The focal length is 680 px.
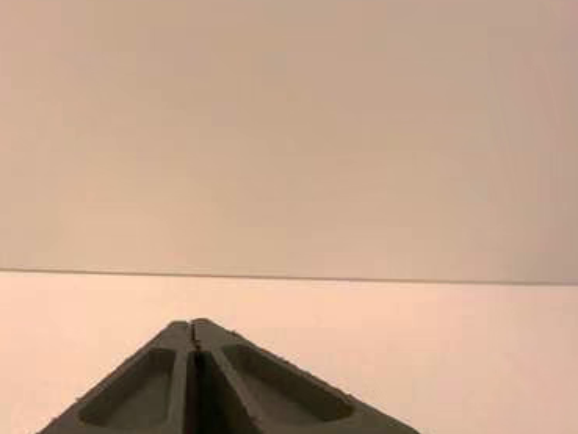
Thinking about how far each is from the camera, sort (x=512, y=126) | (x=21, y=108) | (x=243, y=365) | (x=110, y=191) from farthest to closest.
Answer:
(x=512, y=126), (x=110, y=191), (x=21, y=108), (x=243, y=365)

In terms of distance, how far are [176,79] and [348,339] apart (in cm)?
30.3

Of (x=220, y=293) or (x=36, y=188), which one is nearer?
(x=36, y=188)

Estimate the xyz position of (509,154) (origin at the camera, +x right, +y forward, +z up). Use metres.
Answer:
(0.209, 0.724, 0.061)

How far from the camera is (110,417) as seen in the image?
0.088 metres

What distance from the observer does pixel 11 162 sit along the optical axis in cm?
57.7

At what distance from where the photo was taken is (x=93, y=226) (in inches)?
25.27

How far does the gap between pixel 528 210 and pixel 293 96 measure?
12.07 inches

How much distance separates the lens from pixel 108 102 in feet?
1.872

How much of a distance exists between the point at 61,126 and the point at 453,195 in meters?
0.399

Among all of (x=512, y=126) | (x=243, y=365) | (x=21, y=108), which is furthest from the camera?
(x=512, y=126)

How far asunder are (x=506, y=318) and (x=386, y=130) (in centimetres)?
25.5

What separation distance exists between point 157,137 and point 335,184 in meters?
0.186

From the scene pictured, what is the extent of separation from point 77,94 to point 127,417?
51.3 centimetres

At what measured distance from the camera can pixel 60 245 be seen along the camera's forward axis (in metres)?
0.645

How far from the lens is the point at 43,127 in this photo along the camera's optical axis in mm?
567

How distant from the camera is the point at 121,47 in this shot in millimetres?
546

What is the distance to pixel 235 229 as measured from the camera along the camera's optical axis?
2.261 ft

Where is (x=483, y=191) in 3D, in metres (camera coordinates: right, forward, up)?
(0.190, 0.743, 0.025)

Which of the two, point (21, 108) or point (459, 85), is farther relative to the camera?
point (459, 85)

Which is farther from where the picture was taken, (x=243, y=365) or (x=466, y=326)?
(x=466, y=326)

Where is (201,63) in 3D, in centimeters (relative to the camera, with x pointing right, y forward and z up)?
(-7.5, 57.4, 13.0)

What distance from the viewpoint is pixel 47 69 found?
1.764ft
